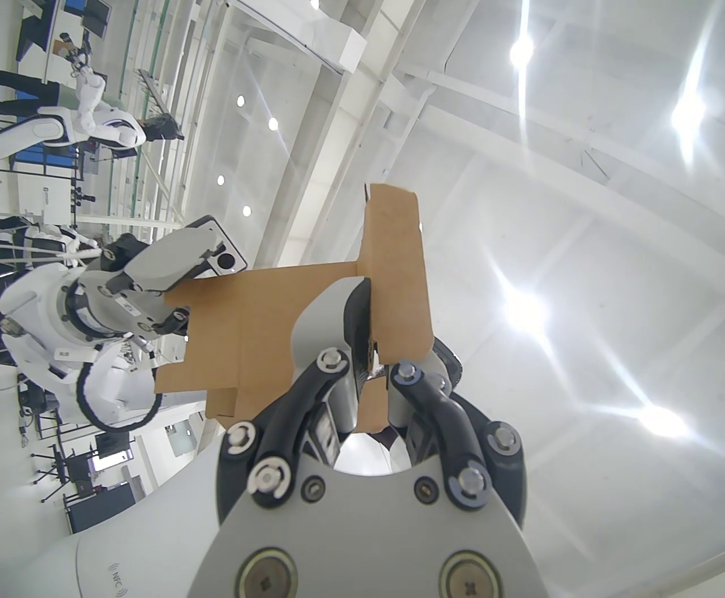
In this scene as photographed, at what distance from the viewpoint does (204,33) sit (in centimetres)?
417.4

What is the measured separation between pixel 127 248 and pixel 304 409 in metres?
0.203

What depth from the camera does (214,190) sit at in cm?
563.4

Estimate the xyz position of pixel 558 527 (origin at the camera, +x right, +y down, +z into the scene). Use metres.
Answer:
(2.063, 2.517, 2.743)

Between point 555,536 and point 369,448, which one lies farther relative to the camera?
point 555,536

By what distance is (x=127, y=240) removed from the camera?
0.188m

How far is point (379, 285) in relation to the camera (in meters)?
0.116

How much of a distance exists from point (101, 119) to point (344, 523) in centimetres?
278.1

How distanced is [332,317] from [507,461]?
70 millimetres

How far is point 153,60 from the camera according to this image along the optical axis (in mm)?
4325

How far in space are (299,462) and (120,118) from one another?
2.770 m

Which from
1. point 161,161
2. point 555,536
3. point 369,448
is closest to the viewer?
point 369,448

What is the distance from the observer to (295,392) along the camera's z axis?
3.20 inches

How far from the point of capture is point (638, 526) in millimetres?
2268

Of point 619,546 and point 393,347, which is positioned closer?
point 393,347

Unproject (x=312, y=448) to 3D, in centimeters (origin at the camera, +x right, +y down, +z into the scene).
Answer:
(-1.7, 4.3, 7.6)

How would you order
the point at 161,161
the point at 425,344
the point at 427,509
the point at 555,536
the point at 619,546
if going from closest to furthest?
the point at 427,509 → the point at 425,344 → the point at 619,546 → the point at 555,536 → the point at 161,161

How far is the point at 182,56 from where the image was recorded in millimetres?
4301

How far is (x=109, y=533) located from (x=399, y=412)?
49.3 centimetres

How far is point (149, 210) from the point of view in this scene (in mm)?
5311

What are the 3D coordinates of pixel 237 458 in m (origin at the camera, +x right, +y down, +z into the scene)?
(-0.034, 0.040, 0.066)

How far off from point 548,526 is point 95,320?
4248 millimetres

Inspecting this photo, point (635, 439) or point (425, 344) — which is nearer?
point (425, 344)
